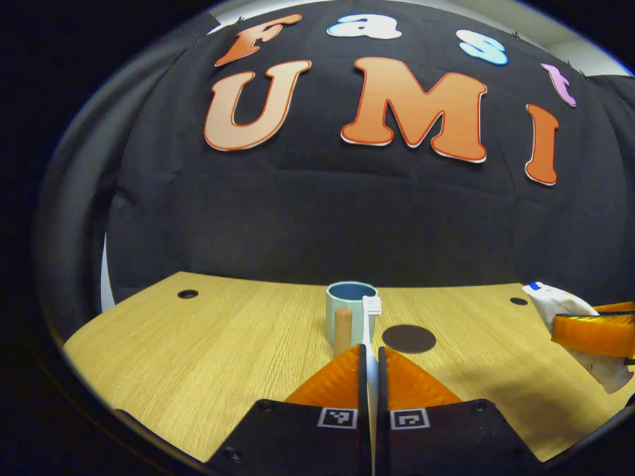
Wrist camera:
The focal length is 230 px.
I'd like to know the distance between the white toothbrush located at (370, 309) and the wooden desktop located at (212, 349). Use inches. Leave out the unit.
12
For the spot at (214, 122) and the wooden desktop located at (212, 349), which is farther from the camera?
spot at (214, 122)
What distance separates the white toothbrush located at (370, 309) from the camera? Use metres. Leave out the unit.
0.16
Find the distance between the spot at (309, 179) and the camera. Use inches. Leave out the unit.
21
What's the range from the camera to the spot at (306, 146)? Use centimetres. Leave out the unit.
50
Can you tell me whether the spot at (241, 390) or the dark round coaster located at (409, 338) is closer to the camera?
spot at (241, 390)
